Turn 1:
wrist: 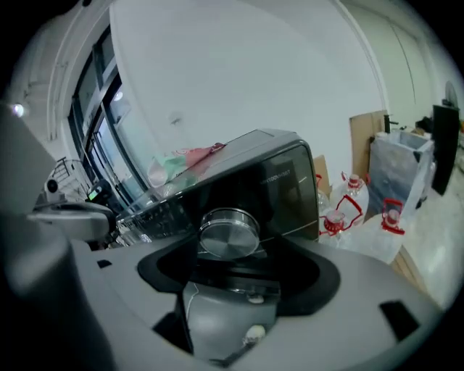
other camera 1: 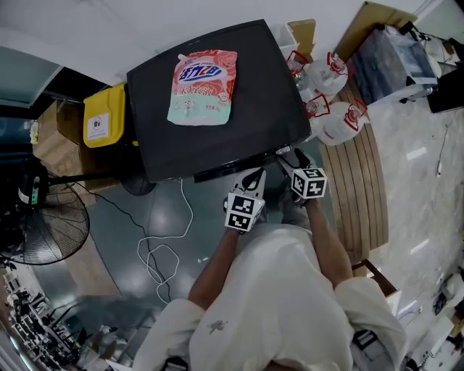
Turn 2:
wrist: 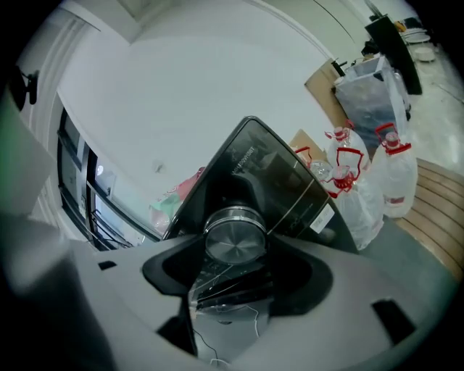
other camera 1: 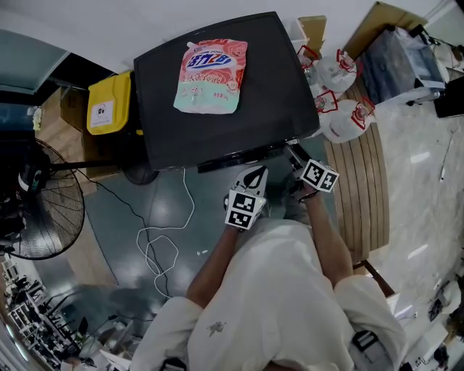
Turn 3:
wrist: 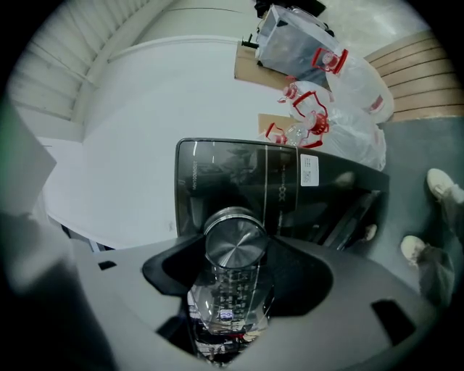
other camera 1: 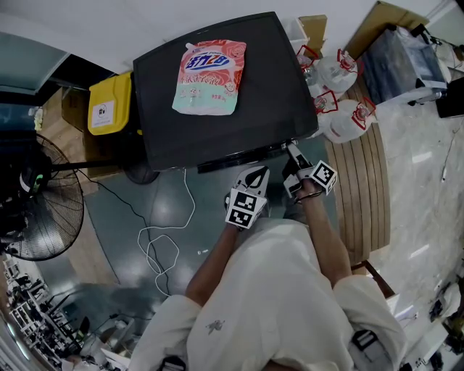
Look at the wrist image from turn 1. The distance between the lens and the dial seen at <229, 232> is 89 millimetres.
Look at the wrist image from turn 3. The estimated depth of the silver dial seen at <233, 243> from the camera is 91 millimetres.
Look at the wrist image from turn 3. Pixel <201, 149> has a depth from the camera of 102 millimetres.
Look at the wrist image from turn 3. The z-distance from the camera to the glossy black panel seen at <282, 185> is 112 millimetres.
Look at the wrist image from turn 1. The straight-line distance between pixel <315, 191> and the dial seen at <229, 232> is 90 millimetres.
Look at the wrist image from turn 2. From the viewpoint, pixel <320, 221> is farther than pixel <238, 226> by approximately 28 millimetres.
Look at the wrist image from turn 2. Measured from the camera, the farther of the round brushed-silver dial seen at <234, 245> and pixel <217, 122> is pixel <217, 122>.
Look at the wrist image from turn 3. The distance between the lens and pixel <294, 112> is 579 millimetres.
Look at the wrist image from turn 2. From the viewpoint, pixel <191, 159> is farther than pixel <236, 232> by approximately 711 millimetres.
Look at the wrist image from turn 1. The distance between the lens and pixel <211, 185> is 99 millimetres.
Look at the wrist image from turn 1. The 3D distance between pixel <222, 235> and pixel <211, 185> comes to 46 millimetres.
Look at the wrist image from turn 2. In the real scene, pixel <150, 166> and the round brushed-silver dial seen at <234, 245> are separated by 1028 millimetres, point to point.
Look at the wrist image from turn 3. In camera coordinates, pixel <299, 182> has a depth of 114 millimetres.
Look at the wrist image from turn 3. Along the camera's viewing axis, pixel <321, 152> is 119 millimetres out.
